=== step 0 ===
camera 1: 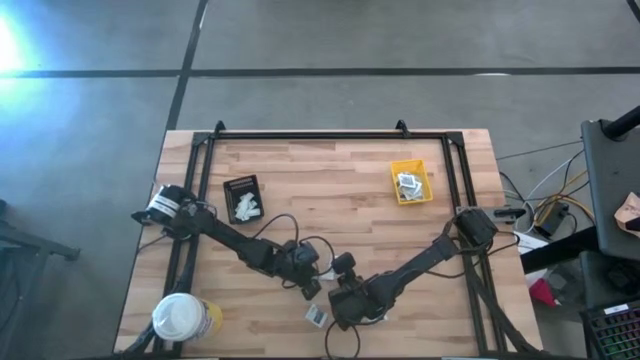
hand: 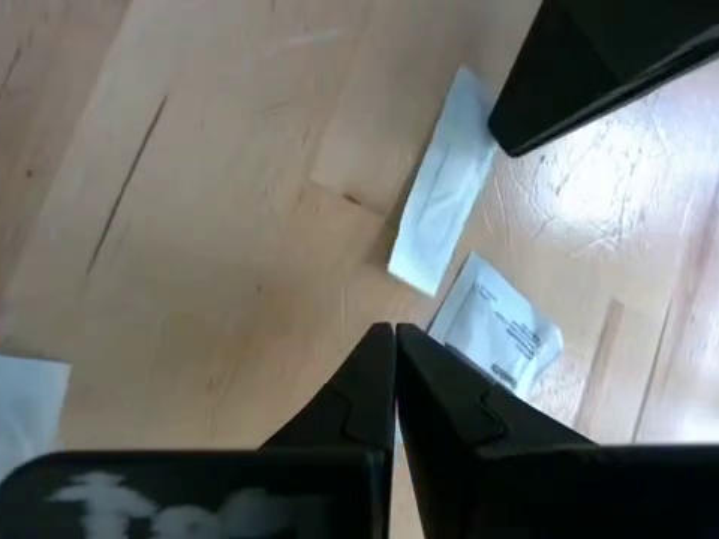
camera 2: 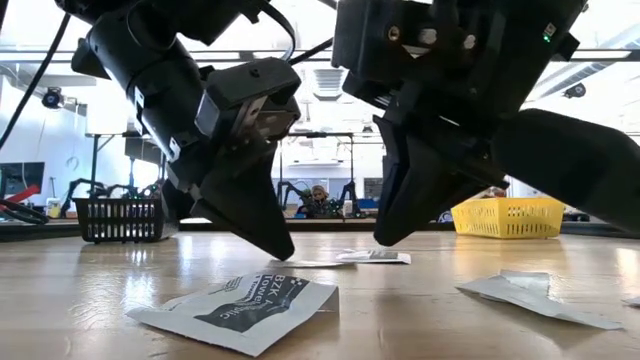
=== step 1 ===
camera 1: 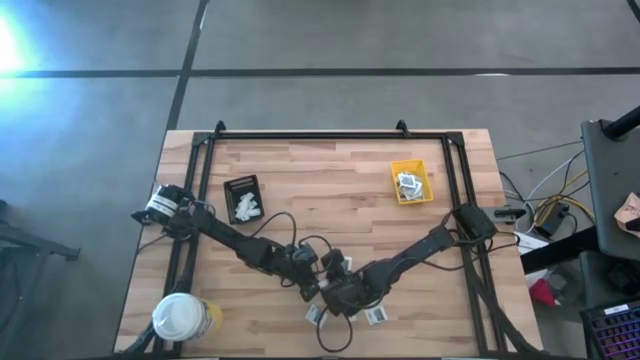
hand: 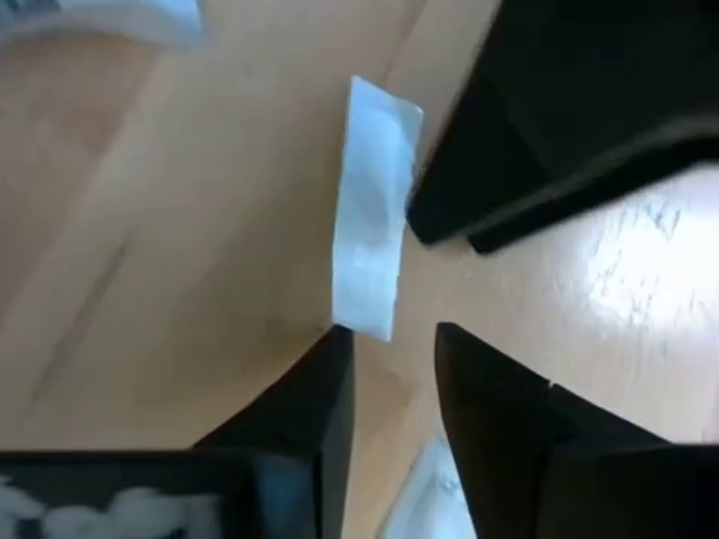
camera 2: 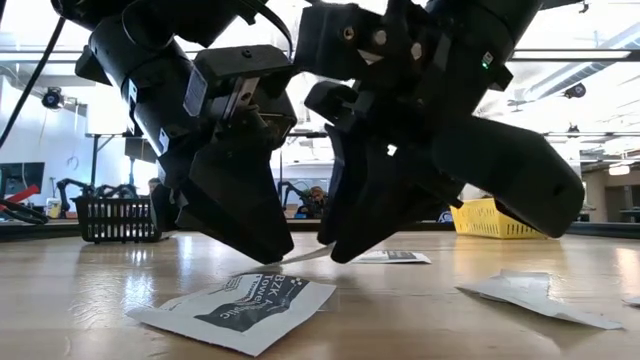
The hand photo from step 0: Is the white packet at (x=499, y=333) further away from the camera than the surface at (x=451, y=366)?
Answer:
Yes.
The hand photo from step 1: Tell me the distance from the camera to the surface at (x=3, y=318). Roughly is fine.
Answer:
That's 3 in.
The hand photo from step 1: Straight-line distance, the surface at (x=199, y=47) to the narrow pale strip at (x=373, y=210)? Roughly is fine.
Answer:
~2 in
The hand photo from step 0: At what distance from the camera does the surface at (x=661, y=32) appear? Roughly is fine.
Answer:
About 4 in from the camera.
